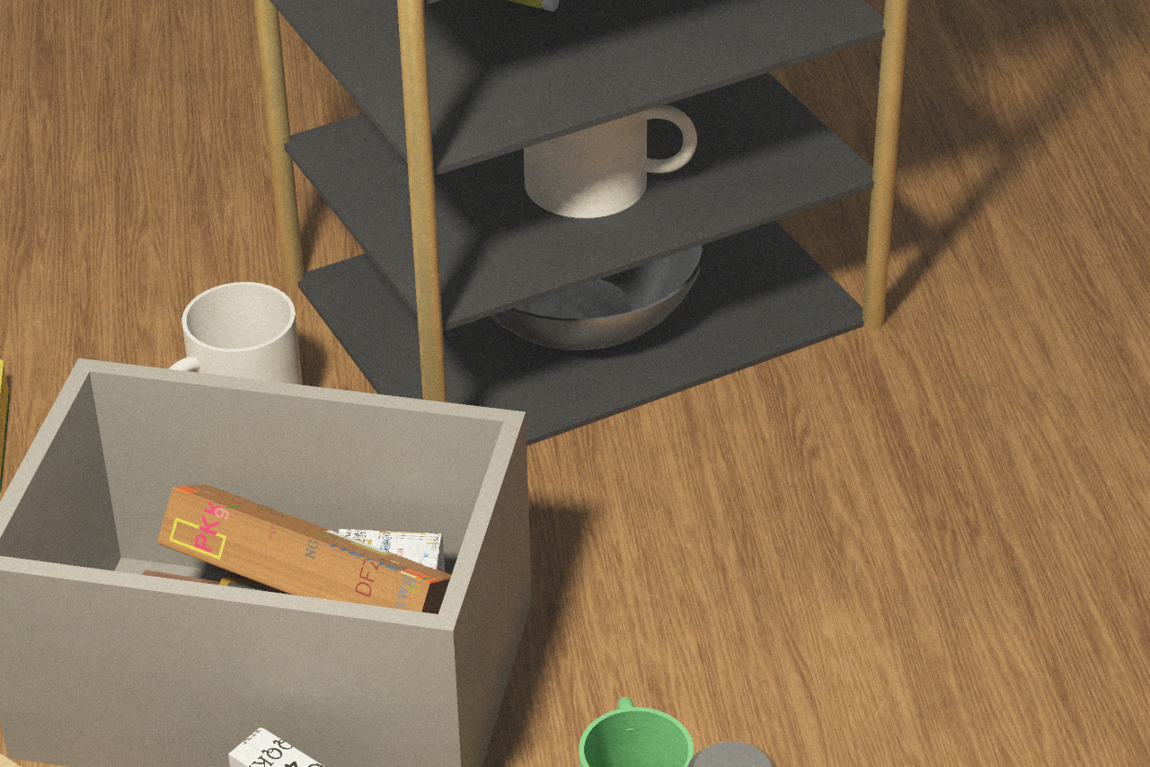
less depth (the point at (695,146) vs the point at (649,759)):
the point at (649,759)
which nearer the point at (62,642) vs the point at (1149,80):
the point at (62,642)
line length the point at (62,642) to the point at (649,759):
0.4 m
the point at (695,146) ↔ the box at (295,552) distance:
0.4 m
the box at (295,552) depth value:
1.7 m
